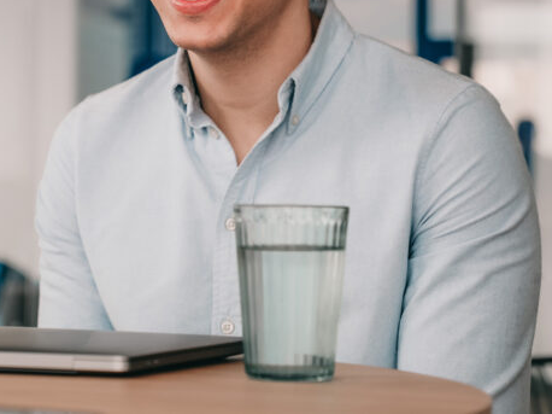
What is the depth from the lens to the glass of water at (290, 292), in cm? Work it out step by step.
Edge pixels: (291, 204), (288, 381)
Real size parallel to the image plane ≈ 13.4 cm
Size in the image = √((291 - 288)² + (381 - 204)²) = 177 px
Focal length ≈ 1470 px
Depth = focal length × real size / size in the image = 1470 × 13.4 / 177 = 111.3 cm
